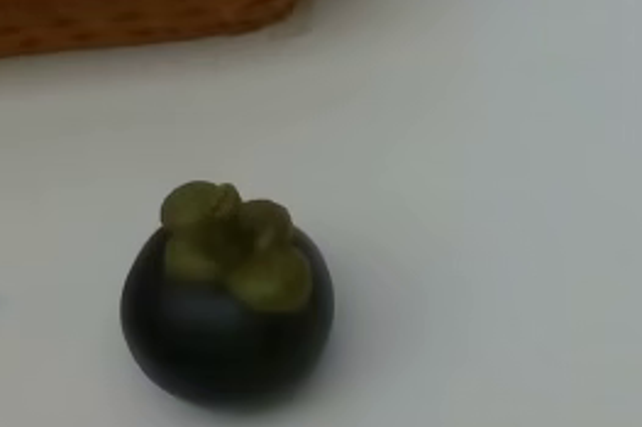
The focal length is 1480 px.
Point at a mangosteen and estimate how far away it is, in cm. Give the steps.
Position in the image: (230, 306)
Endpoints: (182, 396), (277, 206)
Span in pixels = √((277 − 182)² + (396 − 206)²) = 212 px
True span ≈ 6.0 cm
Distance from the camera = focal length × true span ÷ span in pixels = 1480 × 6.0 ÷ 212 = 41.9 cm
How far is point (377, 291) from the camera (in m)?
0.467
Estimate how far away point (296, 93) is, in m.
0.535
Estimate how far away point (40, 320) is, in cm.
47.8
